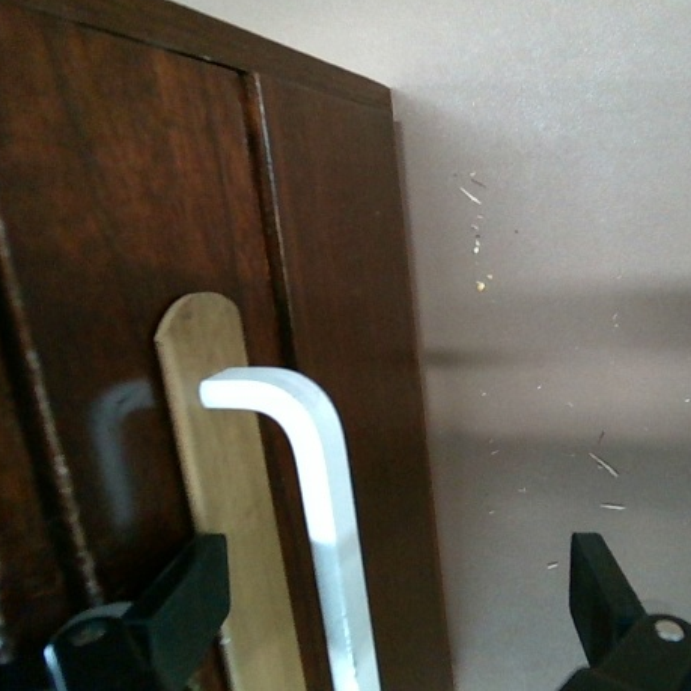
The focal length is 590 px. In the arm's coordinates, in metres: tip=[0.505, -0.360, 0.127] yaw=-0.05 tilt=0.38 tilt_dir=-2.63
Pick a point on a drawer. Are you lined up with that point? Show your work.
Drawer: pixel (130, 268)
Spot straight below the gripper: (500, 387)
Gap right in the picture ≈ -0.047 m
Gap up in the picture ≈ 0.085 m
Picture right, in the arm's axes = (cos(yaw), sin(yaw)) = (cos(-0.05), sin(-0.05)) = (0.999, -0.050)
Picture up, in the arm's axes = (-sin(yaw), cos(yaw)) = (0.050, 0.999)
Move = gap right · picture right + gap up · picture up = -0.047 · (0.999, -0.050) + 0.085 · (0.050, 0.999) = (-0.043, 0.087) m
Target = tip + move = (0.505, -0.360) + (-0.043, 0.087) = (0.462, -0.273) m
Distance to move = √((-0.043)² + 0.087²) = 0.097 m
Lined up (within 0.02 m)? 0.097 ≥ 0.02, so no
